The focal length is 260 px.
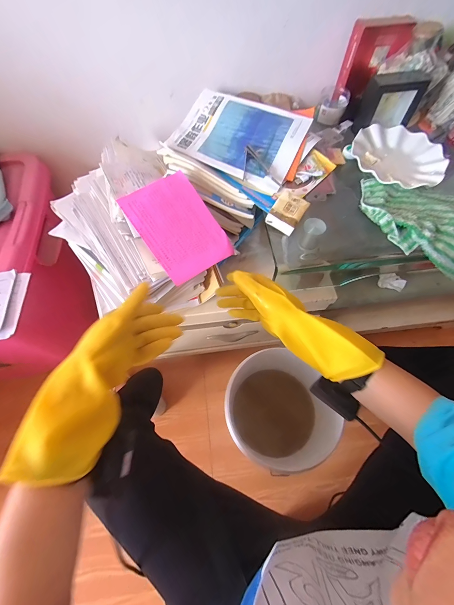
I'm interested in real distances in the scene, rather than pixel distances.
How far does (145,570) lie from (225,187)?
0.629 m

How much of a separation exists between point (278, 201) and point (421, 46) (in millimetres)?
457

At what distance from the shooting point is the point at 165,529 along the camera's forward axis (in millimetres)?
347

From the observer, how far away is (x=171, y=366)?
843mm

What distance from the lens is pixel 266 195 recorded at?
1.681 feet

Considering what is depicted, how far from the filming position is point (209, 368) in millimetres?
848

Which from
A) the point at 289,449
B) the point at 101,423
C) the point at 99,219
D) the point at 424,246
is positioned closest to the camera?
the point at 101,423

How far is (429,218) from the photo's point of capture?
452mm

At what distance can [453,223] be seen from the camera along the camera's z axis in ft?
1.491

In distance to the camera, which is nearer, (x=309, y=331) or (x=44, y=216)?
(x=309, y=331)

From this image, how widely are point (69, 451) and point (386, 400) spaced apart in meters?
0.373

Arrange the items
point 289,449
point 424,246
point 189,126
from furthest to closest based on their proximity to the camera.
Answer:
point 289,449 > point 189,126 > point 424,246

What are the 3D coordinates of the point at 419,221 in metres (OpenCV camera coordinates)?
(0.325, -0.137, 0.439)

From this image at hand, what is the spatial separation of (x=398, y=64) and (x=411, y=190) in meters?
0.292

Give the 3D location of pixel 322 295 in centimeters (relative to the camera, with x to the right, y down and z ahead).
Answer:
(21.0, -1.5, 57.0)

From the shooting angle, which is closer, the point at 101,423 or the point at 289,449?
the point at 101,423

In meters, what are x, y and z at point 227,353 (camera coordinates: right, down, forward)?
(0.001, 0.166, 0.848)

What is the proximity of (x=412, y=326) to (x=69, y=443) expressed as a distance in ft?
3.237

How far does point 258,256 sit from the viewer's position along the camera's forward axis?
58.8 centimetres

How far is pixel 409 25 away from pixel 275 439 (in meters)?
1.194

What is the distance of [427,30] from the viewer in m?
0.496

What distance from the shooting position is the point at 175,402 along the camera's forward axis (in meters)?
0.808
